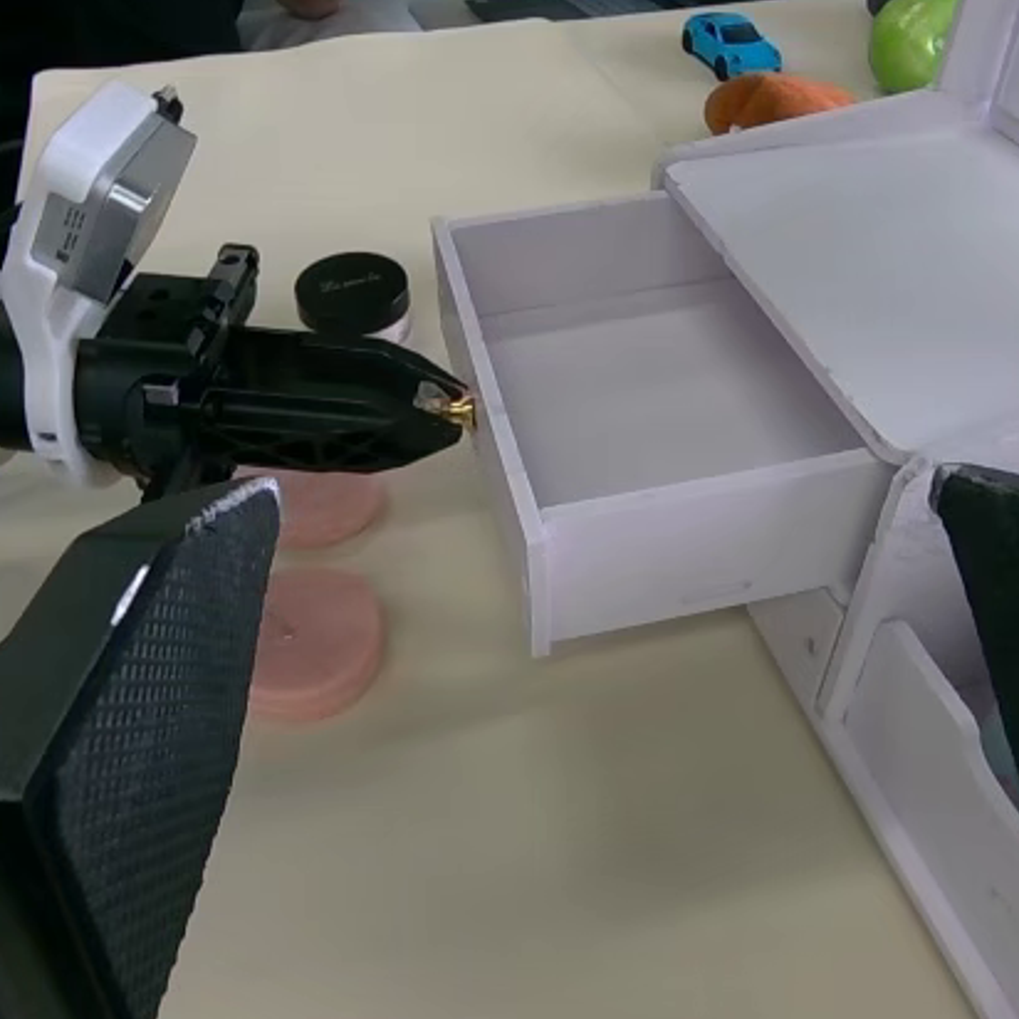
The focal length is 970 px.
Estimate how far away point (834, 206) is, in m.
0.317
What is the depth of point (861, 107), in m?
0.352
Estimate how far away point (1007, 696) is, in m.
0.090
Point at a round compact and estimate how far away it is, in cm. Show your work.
Position in the image: (354, 295)
Edges: (298, 298), (409, 298)
Apparent size = 409 - 298 = 111 px
True size ≈ 5.1 cm
Depth = focal length · true size / apparent size = 970 · 5.1 / 111 = 44.6 cm
